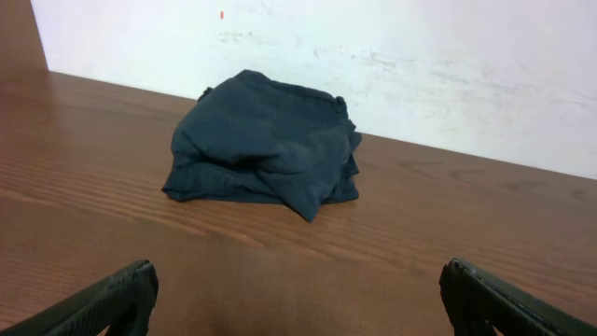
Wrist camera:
### please estimate depth for the surface at [548, 220]
[mm] Roughly is fine. Return JSON.
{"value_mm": 461}

### Check which of the white wall near [374, 56] and the surface at [562, 307] is farther from the camera. Return JSON.
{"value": "white wall near [374, 56]"}

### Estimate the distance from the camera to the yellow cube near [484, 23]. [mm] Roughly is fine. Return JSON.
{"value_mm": null}

